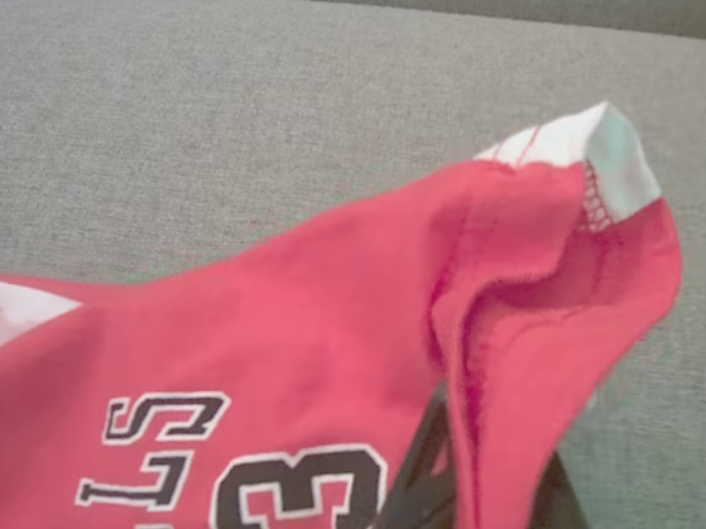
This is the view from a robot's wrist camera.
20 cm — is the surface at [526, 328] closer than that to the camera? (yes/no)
yes
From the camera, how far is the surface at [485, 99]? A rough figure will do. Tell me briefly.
Roughly 25 cm from the viewpoint.
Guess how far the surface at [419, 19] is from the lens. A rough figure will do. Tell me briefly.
Around 29 cm.
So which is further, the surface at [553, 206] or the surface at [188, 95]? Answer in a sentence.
That's the surface at [188, 95].
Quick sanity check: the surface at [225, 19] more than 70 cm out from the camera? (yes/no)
no
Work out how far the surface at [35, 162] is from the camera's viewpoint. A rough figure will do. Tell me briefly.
Roughly 24 cm.
